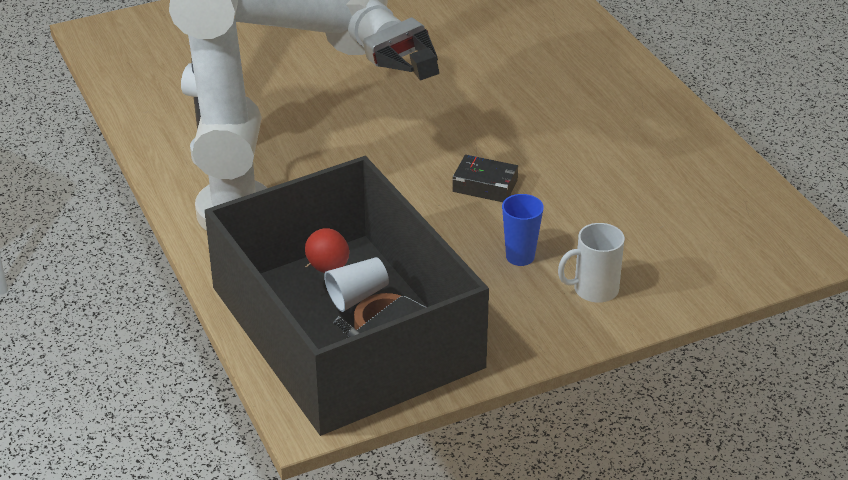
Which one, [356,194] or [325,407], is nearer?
[325,407]

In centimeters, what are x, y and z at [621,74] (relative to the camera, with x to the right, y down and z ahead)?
(40.2, -33.7, 317.3)

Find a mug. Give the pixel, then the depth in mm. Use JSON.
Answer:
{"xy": [596, 262], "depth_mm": 2579}

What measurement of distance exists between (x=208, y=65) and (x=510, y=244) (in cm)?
59.4

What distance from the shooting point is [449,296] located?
8.278 feet

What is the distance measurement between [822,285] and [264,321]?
3.140 ft

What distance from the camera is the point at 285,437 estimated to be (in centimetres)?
239.1

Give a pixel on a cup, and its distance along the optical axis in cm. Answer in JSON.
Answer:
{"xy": [521, 227], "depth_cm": 264.1}

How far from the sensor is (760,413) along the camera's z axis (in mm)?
3322

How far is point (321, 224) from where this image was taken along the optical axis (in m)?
2.69

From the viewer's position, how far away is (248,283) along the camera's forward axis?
2468mm

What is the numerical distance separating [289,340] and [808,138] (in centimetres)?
215.2

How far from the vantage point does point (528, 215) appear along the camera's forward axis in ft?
8.86

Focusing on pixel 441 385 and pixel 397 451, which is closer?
pixel 441 385

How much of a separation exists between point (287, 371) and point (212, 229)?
28.3 centimetres

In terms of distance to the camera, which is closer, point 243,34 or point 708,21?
point 243,34

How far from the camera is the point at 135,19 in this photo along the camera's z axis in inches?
131.41

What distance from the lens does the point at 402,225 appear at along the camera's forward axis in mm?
2601

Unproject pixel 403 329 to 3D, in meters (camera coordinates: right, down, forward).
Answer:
(-0.031, 0.135, 2.354)
